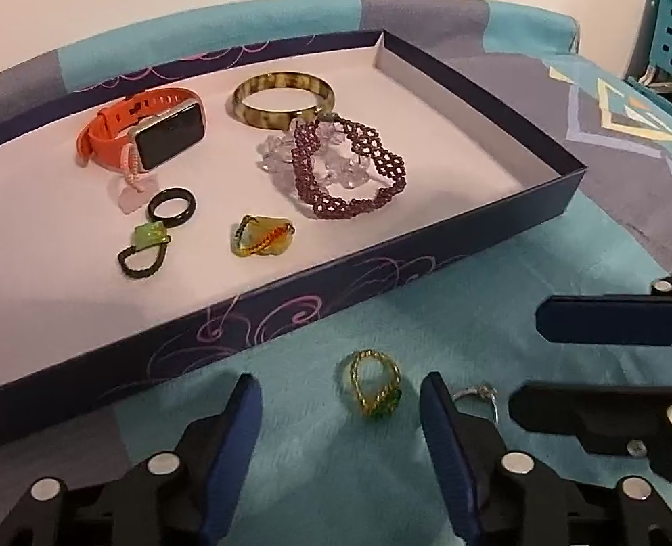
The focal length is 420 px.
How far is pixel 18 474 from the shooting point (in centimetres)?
9.6

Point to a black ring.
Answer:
(174, 203)

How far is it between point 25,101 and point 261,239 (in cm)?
23.6

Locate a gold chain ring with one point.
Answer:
(373,385)

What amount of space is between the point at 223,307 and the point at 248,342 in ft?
0.081

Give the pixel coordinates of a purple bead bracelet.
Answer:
(350, 168)

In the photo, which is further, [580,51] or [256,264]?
[580,51]

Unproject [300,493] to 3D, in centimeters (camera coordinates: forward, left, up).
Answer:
(10.7, 1.0, -6.3)

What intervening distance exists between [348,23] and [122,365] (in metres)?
0.334

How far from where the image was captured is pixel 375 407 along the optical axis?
0.125 meters

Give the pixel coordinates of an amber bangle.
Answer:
(282, 97)

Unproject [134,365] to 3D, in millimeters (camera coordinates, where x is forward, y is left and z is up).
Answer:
(109, 59, -27)

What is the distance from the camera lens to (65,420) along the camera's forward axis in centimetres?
11.1

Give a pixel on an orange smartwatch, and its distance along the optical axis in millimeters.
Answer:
(147, 132), 177 millimeters

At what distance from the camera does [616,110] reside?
0.304 meters

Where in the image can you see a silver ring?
(480,392)

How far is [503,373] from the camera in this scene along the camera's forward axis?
0.136 m

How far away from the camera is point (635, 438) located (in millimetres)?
76

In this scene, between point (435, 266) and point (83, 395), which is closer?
point (83, 395)

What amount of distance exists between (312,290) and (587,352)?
0.364 ft

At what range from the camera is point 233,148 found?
20.6 centimetres

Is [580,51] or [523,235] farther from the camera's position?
[580,51]

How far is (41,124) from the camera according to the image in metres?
0.193
